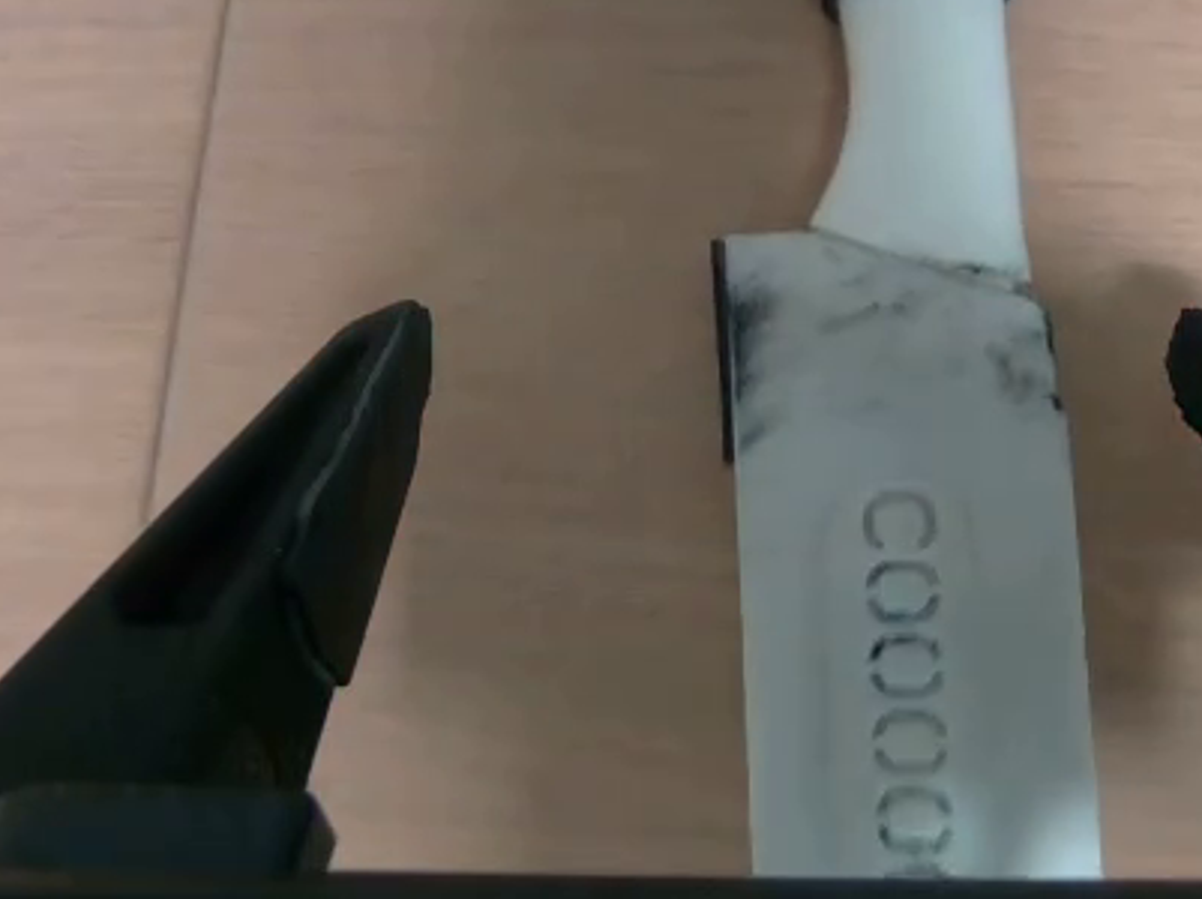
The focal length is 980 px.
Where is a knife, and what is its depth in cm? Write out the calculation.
Position in the image: (891, 388)
Opposite edges: (723, 363), (1049, 341)
Span in the image = sqrt((1049 - 723)**2 + (363 - 341)**2) = 327 px
Physical span ~ 4.0 cm
Distance = focal length * physical span / span in the image = 980 * 4.0 / 327 = 12.0 cm
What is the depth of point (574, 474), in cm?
13.2
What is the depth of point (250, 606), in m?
0.076
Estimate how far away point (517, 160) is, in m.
0.143
